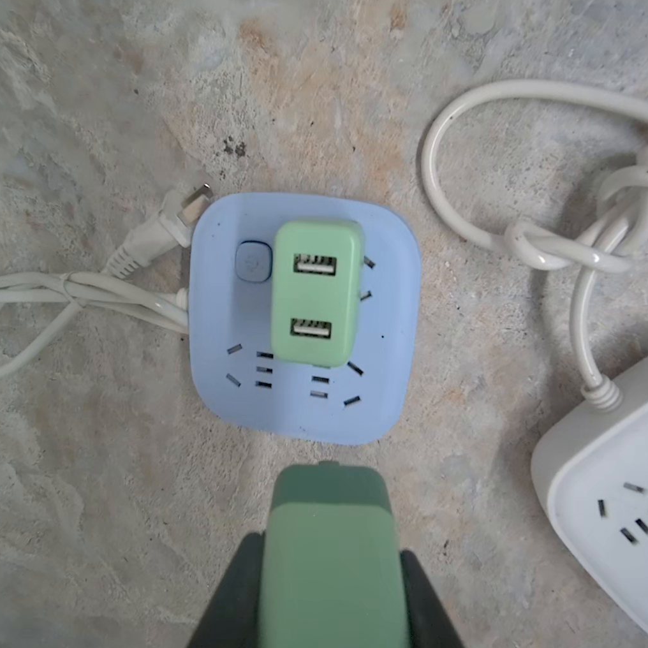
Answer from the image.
Q1. Length of the light green plug at (319, 245)?
A1. approximately 1.6 in

Q2. Width of the light green plug at (319, 245) please.
A2. approximately 1.0 in

Q3. what is distance of the light green plug at (319, 245) to the camera
A3. approximately 4.8 in

